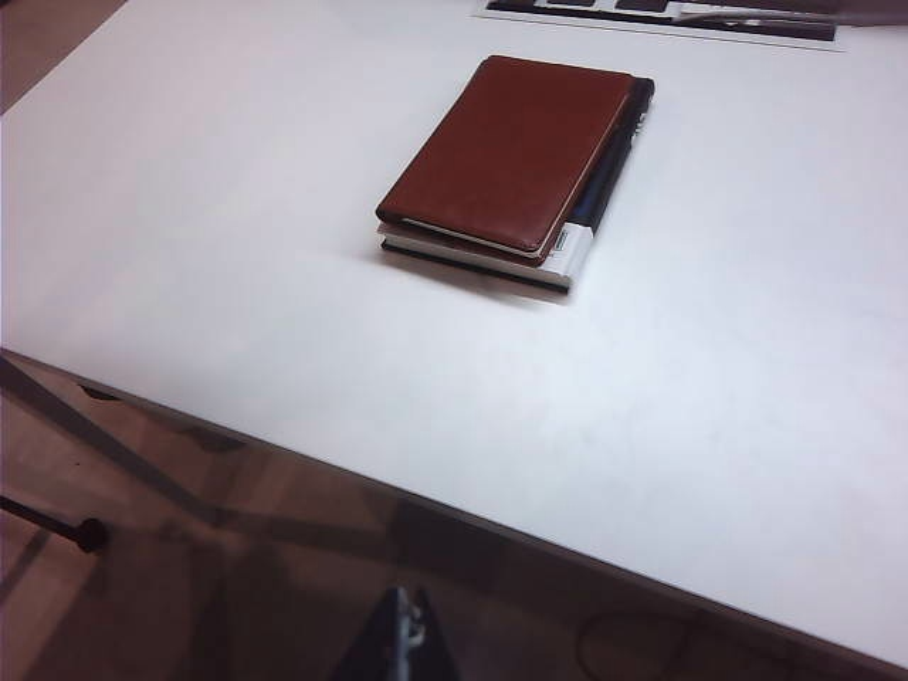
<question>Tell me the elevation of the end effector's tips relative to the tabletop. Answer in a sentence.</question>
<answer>The tips are 326mm up.</answer>
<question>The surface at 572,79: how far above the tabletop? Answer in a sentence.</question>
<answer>Its height is 46mm.</answer>
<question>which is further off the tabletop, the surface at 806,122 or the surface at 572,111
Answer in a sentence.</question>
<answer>It's the surface at 572,111.</answer>
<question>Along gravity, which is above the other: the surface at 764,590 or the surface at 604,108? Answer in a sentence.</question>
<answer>It's the surface at 604,108.</answer>
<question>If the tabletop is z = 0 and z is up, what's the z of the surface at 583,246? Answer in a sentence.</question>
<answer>Its height is 19mm.</answer>
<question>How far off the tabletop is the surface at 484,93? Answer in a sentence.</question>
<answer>It's 45mm up.</answer>
